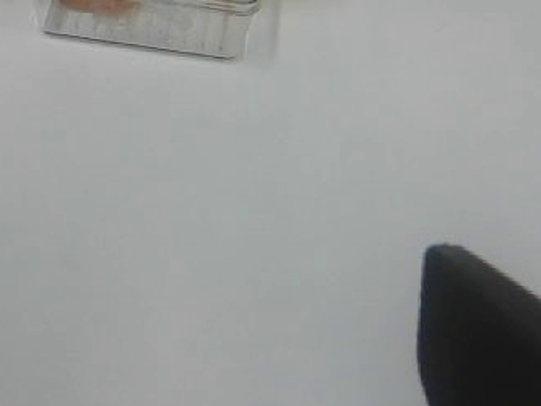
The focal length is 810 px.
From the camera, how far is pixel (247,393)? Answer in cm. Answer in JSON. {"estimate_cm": 36.4}
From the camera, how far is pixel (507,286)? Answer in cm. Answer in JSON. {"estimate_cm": 10.9}
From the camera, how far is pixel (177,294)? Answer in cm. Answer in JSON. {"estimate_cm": 38.3}
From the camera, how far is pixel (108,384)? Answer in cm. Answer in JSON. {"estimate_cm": 35.6}
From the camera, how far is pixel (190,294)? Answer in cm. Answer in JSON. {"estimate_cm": 38.4}
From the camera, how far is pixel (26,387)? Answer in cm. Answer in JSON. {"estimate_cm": 34.9}
